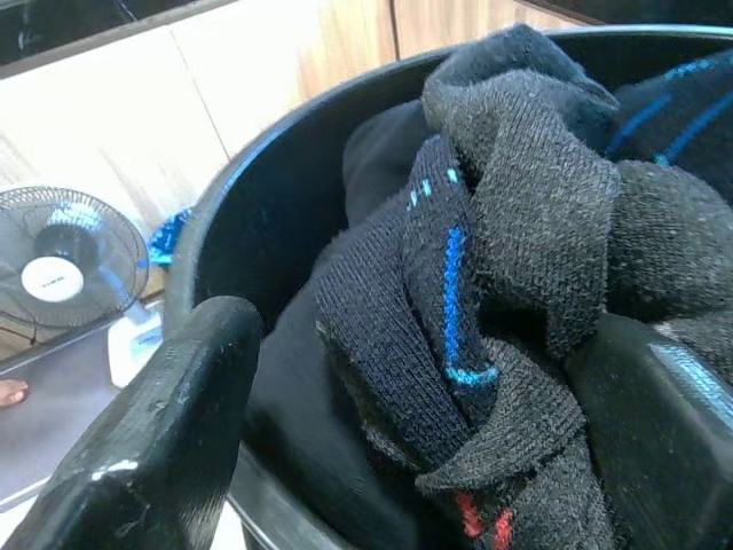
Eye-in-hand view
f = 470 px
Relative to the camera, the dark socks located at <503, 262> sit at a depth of 3.5 in.
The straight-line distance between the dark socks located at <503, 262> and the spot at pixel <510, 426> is 1.2 in.
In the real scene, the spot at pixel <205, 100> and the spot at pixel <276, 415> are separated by 41.0 in, point to point.
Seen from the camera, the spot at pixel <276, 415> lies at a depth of 4.6 in.
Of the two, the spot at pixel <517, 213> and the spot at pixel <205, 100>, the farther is the spot at pixel <205, 100>.
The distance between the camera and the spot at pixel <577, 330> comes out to 3.6 in.
